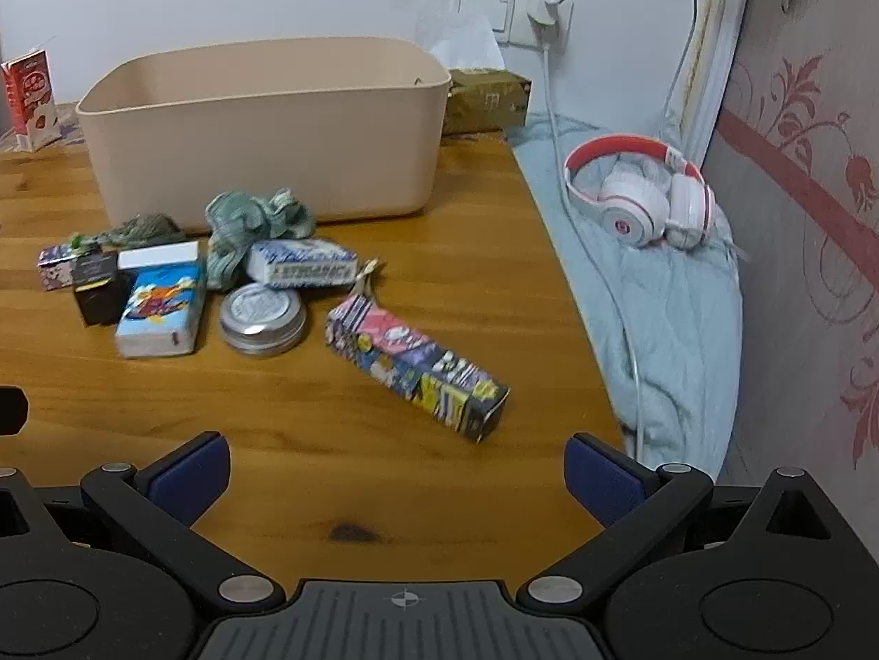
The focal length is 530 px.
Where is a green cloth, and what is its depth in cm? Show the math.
Location: (251, 223)
Edge pixels: (208, 252), (294, 195)
Size in the image = √((294 - 208)² + (252 - 195)²) = 103 px
Actual size ≈ 6.5 cm
Depth = focal length · actual size / size in the image = 530 · 6.5 / 103 = 33.4 cm
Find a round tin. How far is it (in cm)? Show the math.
Location: (261, 318)
Edge pixels: (219, 312), (303, 329)
Size in the image = √((303 - 219)² + (329 - 312)²) = 86 px
Actual size ≈ 5.2 cm
Depth = focal length · actual size / size in the image = 530 · 5.2 / 86 = 32.0 cm
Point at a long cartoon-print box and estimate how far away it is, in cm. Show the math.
Location: (416, 372)
Edge pixels: (397, 392), (431, 339)
Size in the image = √((431 - 397)² + (392 - 339)²) = 63 px
Actual size ≈ 3.4 cm
Depth = focal length · actual size / size in the image = 530 · 3.4 / 63 = 28.6 cm
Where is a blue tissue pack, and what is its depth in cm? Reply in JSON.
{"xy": [160, 305], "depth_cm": 29.6}
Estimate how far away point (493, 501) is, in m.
0.240
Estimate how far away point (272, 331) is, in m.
0.293
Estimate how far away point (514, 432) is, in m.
0.272
